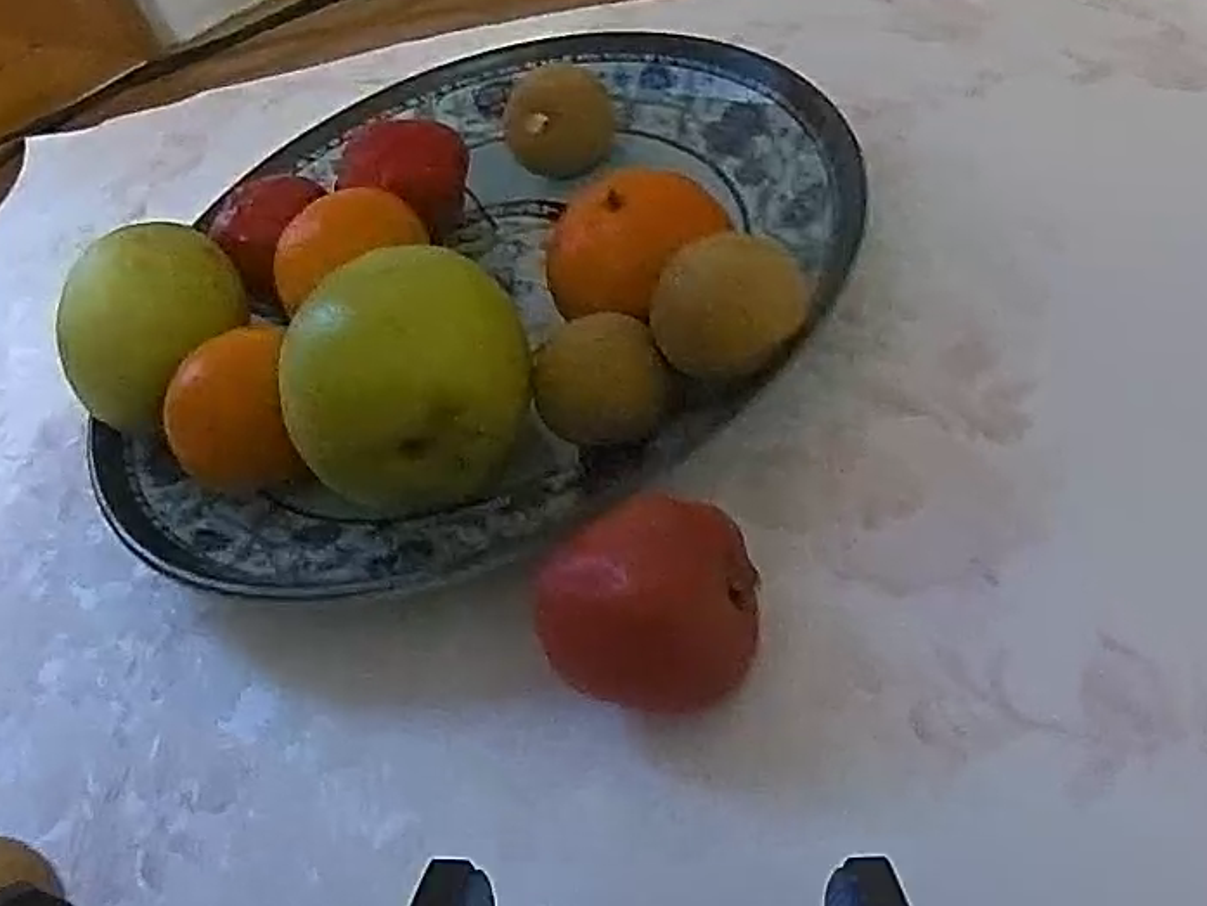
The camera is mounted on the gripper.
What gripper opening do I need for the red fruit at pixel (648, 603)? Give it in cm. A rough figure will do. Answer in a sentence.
The red fruit at pixel (648, 603) measures 3 cm across.
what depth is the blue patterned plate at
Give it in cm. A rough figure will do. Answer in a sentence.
The distance from the camera to the blue patterned plate comes out to 23 cm.
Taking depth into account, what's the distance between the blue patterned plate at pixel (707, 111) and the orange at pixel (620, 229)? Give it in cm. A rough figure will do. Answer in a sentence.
The direct distance between the blue patterned plate at pixel (707, 111) and the orange at pixel (620, 229) works out to 8 cm.
